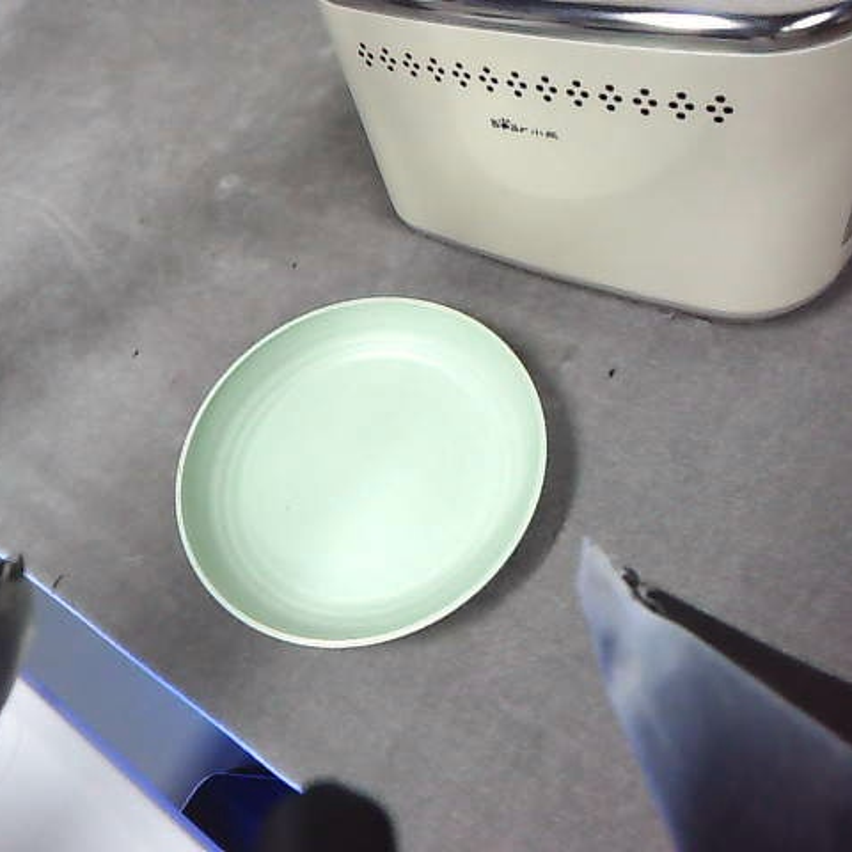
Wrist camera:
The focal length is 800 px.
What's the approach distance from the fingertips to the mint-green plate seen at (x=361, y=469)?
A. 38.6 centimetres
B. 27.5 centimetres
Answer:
B. 27.5 centimetres
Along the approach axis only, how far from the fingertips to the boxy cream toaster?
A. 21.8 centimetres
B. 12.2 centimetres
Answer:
A. 21.8 centimetres
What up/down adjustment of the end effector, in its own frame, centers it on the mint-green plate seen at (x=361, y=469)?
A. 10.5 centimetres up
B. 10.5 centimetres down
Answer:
B. 10.5 centimetres down
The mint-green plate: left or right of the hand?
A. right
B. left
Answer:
A. right
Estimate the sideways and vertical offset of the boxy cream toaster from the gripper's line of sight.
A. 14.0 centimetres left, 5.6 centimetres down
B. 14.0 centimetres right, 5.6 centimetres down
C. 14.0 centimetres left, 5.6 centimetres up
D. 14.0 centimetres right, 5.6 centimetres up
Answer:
D. 14.0 centimetres right, 5.6 centimetres up
